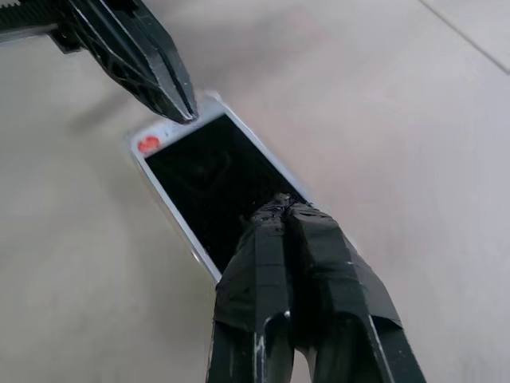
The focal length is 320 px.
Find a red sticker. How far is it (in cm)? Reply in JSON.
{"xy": [151, 143], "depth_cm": 16.9}
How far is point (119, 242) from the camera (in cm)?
14.9
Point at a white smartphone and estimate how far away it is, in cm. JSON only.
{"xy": [211, 173], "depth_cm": 16.0}
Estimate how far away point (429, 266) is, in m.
0.14
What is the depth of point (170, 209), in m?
0.15
